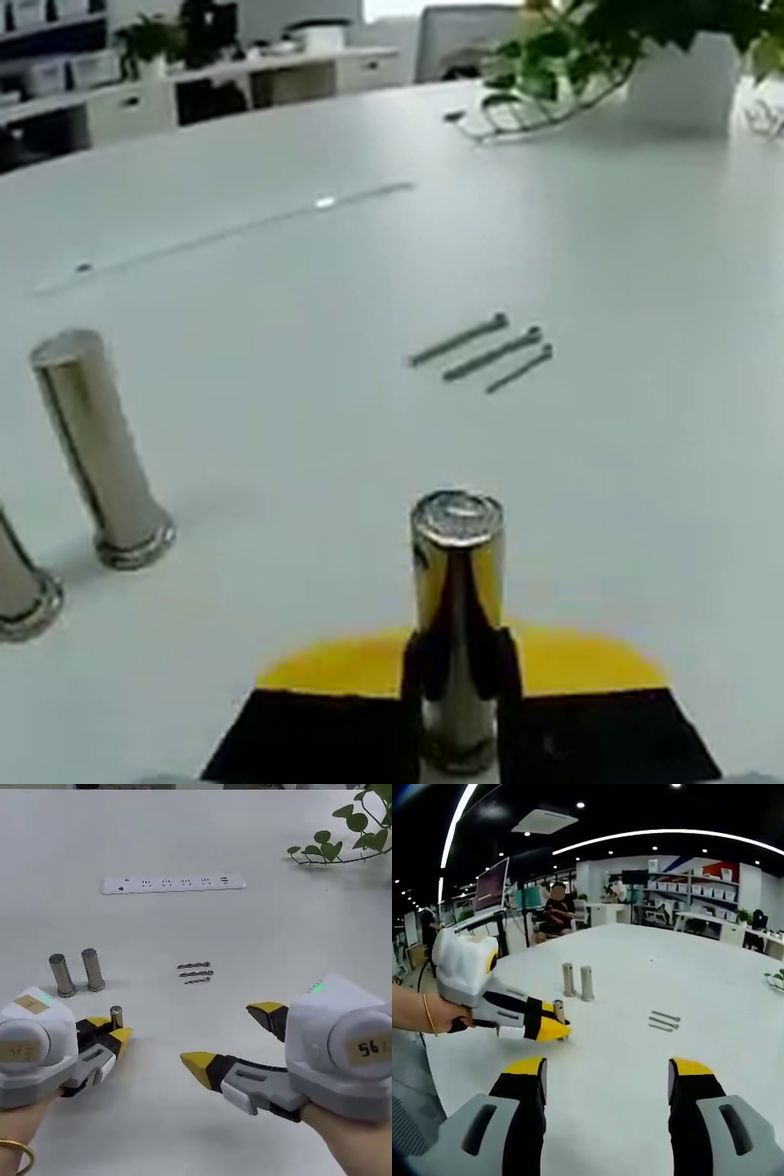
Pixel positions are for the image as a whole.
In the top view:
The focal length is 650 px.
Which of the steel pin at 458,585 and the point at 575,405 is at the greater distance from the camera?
point at 575,405
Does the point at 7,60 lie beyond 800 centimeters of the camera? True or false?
False
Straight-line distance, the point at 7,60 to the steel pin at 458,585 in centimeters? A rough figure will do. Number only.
518
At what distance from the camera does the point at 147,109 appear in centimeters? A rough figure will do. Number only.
248
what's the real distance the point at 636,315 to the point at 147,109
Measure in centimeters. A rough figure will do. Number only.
275
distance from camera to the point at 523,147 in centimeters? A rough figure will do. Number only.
61
